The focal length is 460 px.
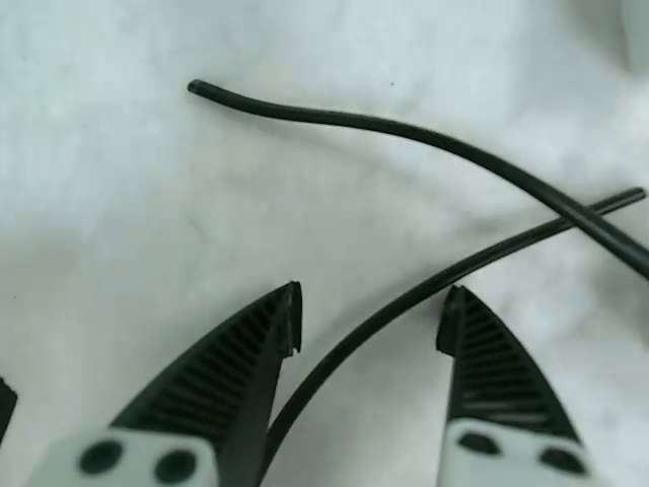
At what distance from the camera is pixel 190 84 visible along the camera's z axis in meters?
0.13

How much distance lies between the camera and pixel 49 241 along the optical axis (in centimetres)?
15.0

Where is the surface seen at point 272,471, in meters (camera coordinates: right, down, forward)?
(-0.019, 0.068, 0.137)

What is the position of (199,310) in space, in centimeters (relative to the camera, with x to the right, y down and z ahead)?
(-4.1, 2.0, 13.9)

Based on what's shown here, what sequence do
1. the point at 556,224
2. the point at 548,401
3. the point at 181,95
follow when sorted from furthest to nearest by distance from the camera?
the point at 181,95 → the point at 556,224 → the point at 548,401

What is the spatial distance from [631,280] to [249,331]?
3.64 inches

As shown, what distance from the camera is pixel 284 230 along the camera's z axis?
131 millimetres

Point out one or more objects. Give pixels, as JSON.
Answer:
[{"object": "black cable", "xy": [406, 294]}]

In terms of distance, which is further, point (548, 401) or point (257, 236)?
point (257, 236)

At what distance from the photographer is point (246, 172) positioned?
13.2 cm

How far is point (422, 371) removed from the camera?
124 mm

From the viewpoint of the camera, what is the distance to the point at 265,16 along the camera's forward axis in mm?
128

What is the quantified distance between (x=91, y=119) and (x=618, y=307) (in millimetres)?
158

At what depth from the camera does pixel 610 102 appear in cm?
10.9

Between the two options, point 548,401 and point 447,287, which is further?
point 447,287

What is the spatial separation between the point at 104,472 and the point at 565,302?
10.5cm

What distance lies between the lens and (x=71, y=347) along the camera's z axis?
15.0 centimetres

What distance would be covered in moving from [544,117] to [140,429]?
111 millimetres
